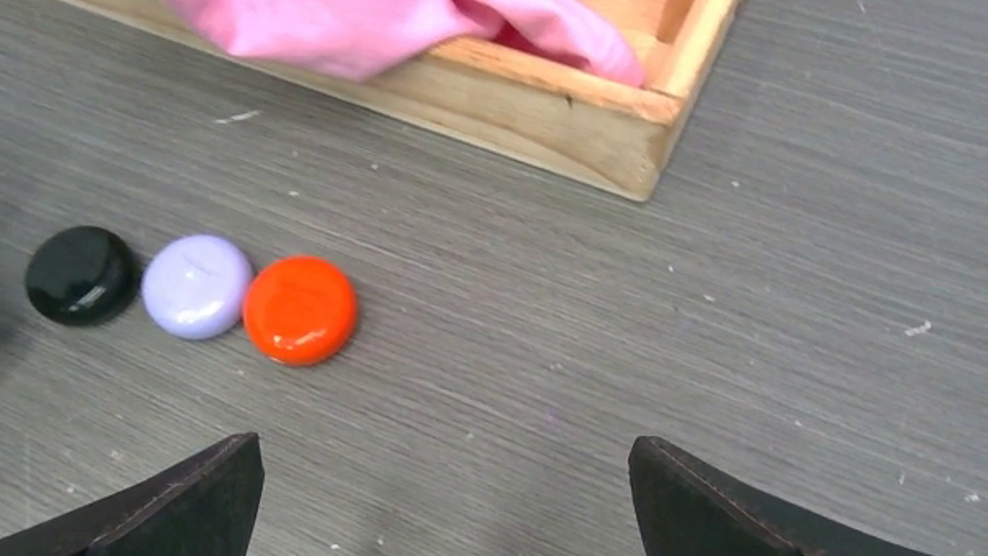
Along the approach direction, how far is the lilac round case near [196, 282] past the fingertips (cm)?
around 12.8 centimeters
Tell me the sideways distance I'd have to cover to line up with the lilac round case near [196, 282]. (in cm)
left: 11.0 centimeters
